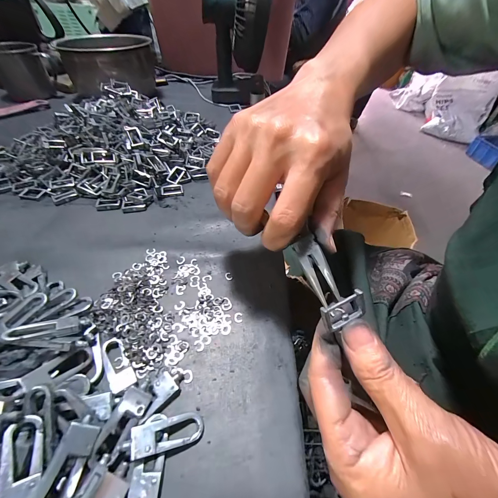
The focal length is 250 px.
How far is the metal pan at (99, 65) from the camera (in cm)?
48.0
